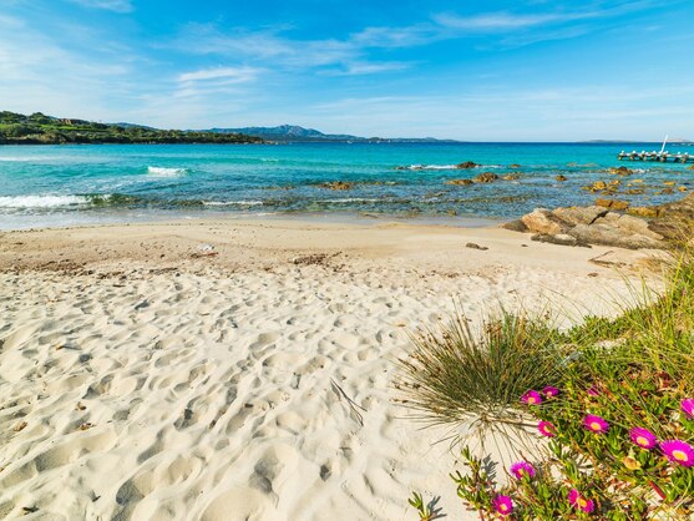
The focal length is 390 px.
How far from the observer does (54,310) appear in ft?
19.0

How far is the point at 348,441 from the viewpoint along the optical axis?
312 centimetres

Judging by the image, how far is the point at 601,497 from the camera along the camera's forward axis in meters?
2.17

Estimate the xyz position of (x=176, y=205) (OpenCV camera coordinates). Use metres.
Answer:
(-8.61, -2.80, 20.03)

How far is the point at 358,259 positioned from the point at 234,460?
22.5 feet

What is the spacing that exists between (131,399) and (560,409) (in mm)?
3663

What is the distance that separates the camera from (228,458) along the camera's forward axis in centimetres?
298

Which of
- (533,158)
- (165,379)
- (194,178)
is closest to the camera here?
(165,379)

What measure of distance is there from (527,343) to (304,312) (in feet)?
10.8

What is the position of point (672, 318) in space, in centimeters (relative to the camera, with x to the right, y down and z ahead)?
(260, 46, 304)

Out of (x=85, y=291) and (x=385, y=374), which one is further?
(x=85, y=291)

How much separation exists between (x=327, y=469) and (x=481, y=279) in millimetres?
5727

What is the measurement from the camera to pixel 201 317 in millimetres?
5586

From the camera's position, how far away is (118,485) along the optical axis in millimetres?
2747

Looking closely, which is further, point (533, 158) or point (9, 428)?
point (533, 158)

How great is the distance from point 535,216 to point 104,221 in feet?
54.0

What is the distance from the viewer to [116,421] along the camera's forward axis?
11.2 ft

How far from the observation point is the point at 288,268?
28.0 ft

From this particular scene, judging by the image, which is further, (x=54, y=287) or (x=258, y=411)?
(x=54, y=287)

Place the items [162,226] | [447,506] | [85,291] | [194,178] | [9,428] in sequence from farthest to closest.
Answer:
[194,178], [162,226], [85,291], [9,428], [447,506]

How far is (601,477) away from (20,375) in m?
5.18

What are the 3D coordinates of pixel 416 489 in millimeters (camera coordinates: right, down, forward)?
(470, 1536, 2614)

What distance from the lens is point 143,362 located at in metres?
4.37
